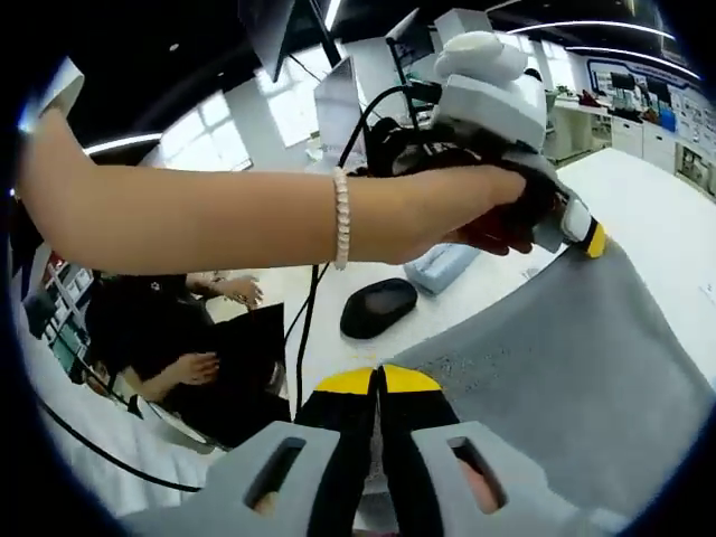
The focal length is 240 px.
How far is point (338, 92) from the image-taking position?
0.444 meters

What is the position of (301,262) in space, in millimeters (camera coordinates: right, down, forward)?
(-35, 0, 118)

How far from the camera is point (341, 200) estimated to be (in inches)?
4.10

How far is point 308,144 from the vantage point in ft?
12.232

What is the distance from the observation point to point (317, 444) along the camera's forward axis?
0.168 feet

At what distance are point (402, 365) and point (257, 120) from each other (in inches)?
181.48

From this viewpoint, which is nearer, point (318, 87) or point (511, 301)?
point (511, 301)

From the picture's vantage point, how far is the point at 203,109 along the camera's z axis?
9.356 ft

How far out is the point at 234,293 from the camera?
64.5cm

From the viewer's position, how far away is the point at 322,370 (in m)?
0.253

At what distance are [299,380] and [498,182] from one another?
277 millimetres

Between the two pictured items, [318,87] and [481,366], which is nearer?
[481,366]

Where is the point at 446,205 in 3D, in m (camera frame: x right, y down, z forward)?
(0.037, -0.027, 0.109)

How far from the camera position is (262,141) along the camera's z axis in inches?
140.02

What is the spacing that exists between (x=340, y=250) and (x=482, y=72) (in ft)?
0.412

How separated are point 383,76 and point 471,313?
4.571 meters

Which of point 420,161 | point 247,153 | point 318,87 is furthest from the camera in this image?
point 247,153

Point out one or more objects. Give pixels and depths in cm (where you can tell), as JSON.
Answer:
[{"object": "towel", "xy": [559, 358]}, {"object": "person", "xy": [190, 347], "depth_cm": 54.5}, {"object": "pearl bracelet", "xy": [341, 218]}, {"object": "black mouse", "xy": [378, 308], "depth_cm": 27.1}]
